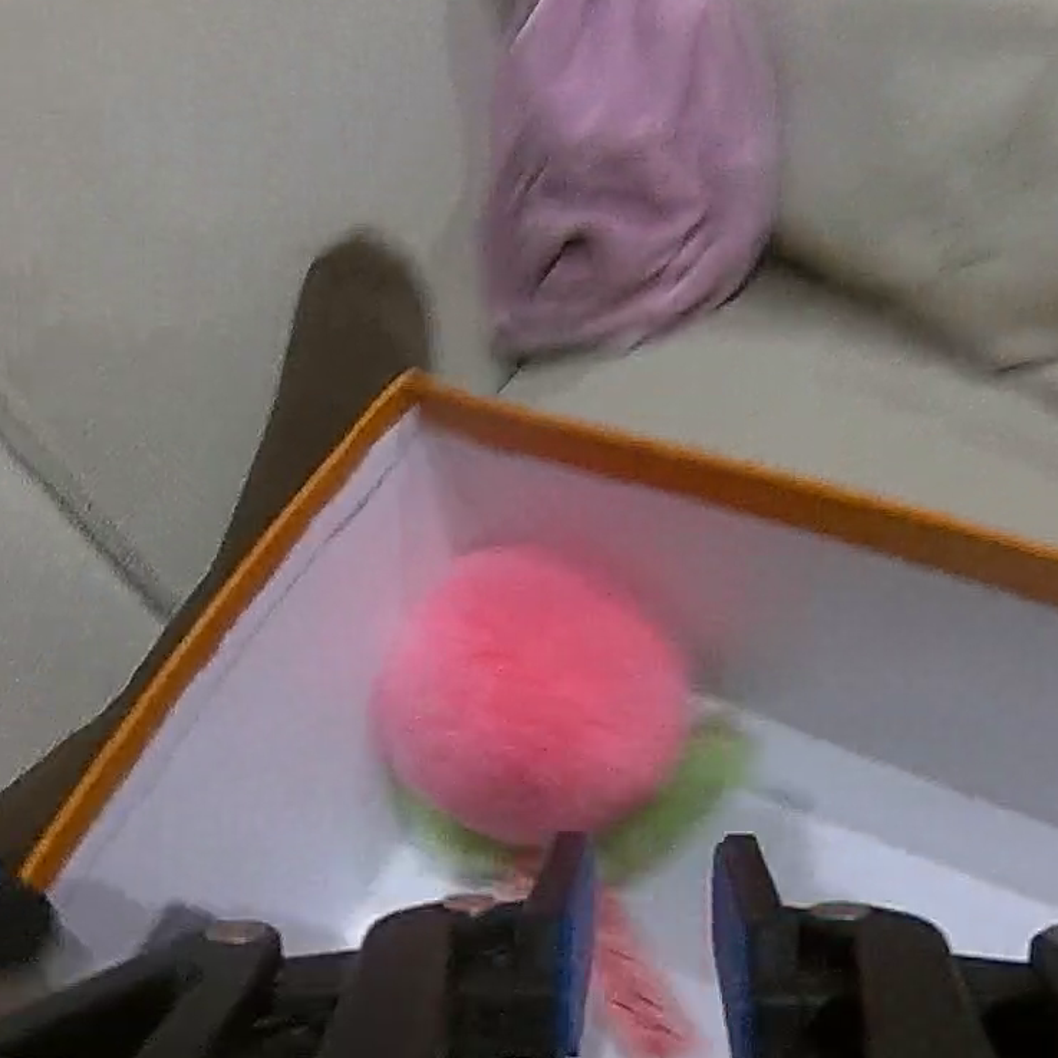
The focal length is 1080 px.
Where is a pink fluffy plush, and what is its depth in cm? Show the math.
Location: (529, 702)
Endpoints: (462, 825), (604, 588)
Span in pixels = sqrt((604 - 462)^2 + (825 - 588)^2) = 276 px
Physical span ≈ 7.1 cm
Depth = focal length * physical span / span in pixels = 1080 * 7.1 / 276 = 27.8 cm
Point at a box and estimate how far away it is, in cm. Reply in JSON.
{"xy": [999, 735], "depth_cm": 24.5}
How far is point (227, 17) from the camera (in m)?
0.366
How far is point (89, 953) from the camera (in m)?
0.210
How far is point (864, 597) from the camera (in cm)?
22.8
